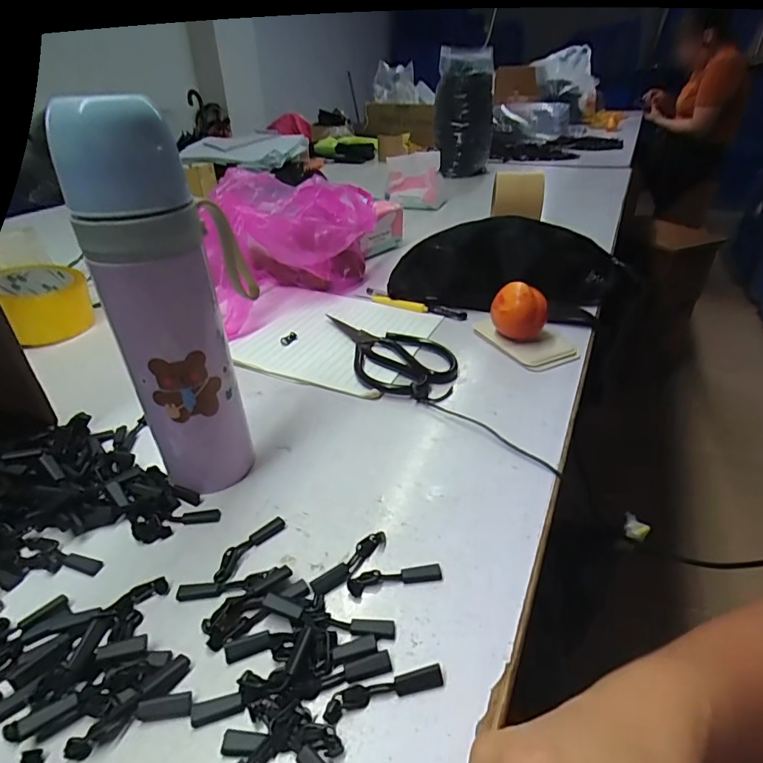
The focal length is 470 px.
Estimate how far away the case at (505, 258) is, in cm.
56.9
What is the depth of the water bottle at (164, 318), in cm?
30.7
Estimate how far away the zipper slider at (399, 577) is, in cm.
27.7
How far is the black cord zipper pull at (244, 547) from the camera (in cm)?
29.6
